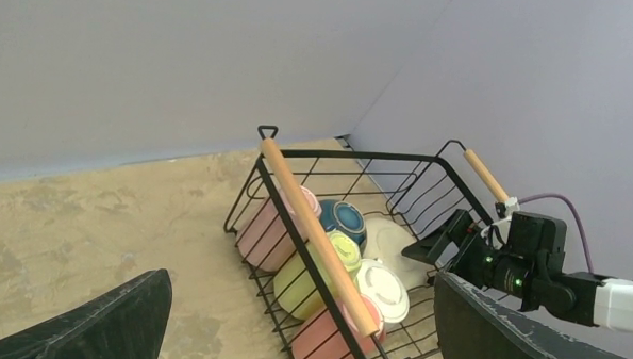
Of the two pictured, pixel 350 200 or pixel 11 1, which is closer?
pixel 11 1

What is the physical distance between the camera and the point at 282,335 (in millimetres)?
594

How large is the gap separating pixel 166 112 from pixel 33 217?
0.715 feet

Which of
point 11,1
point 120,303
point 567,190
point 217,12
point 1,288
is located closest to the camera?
point 120,303

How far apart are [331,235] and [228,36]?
29.5cm

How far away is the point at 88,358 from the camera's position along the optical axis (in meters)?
0.095

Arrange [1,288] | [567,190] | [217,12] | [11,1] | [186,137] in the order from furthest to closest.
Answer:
[567,190]
[186,137]
[217,12]
[1,288]
[11,1]

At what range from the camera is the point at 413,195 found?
95.2cm

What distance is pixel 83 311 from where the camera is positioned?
0.105 m

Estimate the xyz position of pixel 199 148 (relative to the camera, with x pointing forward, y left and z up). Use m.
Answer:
(0.758, 0.191, 0.050)

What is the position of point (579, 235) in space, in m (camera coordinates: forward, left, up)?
(0.787, -0.460, -0.098)

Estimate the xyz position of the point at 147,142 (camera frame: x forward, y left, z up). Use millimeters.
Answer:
(677, 247, 54)

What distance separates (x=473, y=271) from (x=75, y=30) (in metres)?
0.601

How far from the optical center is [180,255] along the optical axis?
0.608 meters

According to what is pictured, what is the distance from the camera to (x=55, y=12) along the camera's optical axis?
457mm

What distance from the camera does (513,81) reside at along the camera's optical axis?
82.8 centimetres

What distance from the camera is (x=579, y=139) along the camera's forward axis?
2.524 ft

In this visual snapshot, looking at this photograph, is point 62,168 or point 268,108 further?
point 268,108

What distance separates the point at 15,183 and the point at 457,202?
2.359 ft

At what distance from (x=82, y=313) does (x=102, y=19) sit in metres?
0.470

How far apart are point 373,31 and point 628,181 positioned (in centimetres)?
48.7

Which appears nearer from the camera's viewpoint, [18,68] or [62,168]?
[18,68]

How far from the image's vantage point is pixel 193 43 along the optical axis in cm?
59.0
